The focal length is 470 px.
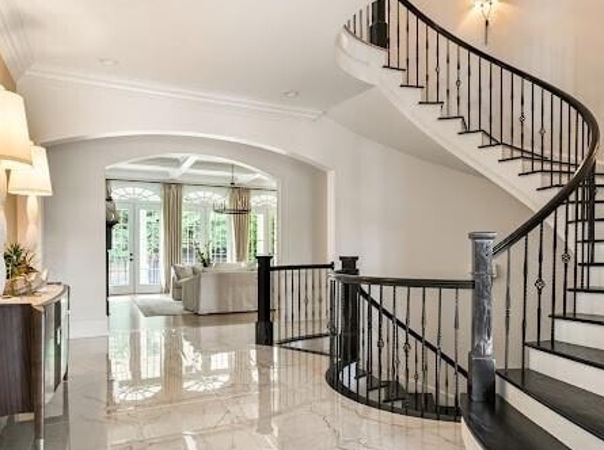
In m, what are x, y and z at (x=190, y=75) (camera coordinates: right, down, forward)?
(-1.16, -1.57, 5.13)

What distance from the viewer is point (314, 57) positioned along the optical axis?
4.62 metres

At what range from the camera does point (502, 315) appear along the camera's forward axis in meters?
5.98

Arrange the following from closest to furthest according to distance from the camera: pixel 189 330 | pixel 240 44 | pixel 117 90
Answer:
pixel 240 44 < pixel 117 90 < pixel 189 330

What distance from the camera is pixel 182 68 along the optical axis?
4.94 m

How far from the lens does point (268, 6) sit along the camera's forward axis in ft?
12.1

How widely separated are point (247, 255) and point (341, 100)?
314 inches

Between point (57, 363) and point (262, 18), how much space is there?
2954 millimetres

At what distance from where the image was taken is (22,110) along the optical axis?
2.65 m

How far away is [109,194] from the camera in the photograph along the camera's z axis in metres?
10.9

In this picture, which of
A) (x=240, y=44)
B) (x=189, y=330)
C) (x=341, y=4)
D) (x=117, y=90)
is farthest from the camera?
(x=189, y=330)

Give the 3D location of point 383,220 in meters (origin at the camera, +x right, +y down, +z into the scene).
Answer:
(1.21, -0.06, 6.92)

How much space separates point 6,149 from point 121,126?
306cm

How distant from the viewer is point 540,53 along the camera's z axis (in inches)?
229

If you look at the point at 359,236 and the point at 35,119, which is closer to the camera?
the point at 35,119

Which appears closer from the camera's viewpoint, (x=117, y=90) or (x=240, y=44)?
(x=240, y=44)

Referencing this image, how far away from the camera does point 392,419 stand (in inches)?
117

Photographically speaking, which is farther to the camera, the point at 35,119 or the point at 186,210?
the point at 186,210

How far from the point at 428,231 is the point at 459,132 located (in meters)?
2.04

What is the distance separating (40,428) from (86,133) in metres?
3.68

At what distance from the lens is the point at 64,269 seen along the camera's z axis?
6.31 meters

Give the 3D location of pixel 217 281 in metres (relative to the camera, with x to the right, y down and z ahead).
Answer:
(-1.44, 0.98, 8.13)

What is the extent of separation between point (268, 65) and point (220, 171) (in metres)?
7.35
